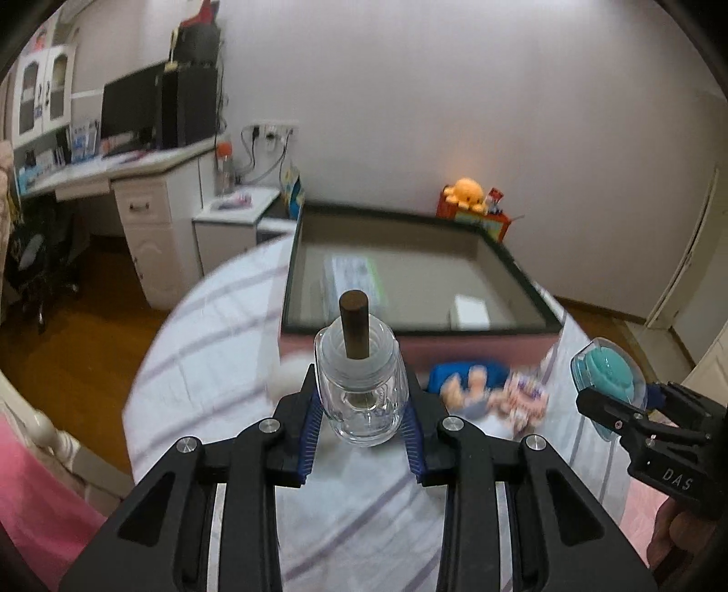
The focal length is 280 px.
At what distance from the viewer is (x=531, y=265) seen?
1514mm

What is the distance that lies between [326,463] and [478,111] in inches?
56.45

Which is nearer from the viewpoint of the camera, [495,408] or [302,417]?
[302,417]

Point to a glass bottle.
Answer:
(361, 387)

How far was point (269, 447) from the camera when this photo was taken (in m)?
0.067

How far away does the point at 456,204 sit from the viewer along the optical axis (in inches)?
43.87

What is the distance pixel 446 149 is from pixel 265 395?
1.333m

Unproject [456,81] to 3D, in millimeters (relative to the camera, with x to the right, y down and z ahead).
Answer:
(449, -995, 930)

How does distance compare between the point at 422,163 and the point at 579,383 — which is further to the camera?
the point at 422,163

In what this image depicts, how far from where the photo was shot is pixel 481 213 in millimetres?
1124

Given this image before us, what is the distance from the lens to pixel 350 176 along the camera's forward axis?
1264mm

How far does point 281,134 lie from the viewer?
112.4cm

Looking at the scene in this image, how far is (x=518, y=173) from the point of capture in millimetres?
1184

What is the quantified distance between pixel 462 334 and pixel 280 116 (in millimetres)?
1307

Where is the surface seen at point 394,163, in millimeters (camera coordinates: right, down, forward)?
(177, -647, 1215)

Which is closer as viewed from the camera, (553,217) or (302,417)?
(302,417)

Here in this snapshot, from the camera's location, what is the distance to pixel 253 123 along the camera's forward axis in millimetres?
1086

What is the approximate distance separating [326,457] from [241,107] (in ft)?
4.722
